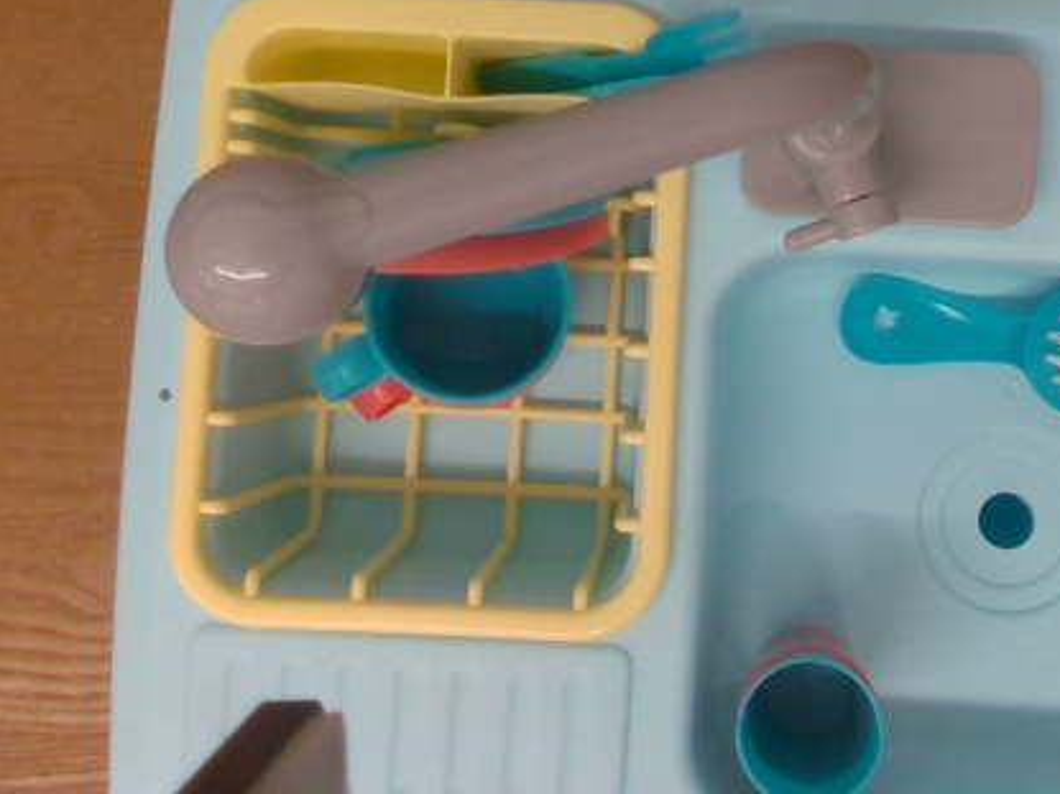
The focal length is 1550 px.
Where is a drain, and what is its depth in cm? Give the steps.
Position in the image: (1005, 511)
Edges: (1008, 432), (1008, 611)
Size in the image = 611 - 432 = 179 px
Actual size ≈ 5.7 cm
Depth = focal length · actual size / size in the image = 1550 · 5.7 / 179 = 49.4 cm
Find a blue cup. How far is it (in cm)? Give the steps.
Position in the image: (466, 340)
Edges: (331, 350), (567, 329)
Size in the image = √((567 - 331)² + (350 - 329)²) = 237 px
Actual size ≈ 6.6 cm
Depth = focal length · actual size / size in the image = 1550 · 6.6 / 237 = 43.2 cm
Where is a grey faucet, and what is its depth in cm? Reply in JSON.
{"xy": [279, 238], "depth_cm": 25.9}
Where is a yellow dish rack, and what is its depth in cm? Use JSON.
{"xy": [517, 519], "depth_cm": 50.1}
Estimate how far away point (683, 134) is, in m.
0.291
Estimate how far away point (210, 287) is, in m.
0.261
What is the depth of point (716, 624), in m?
0.484
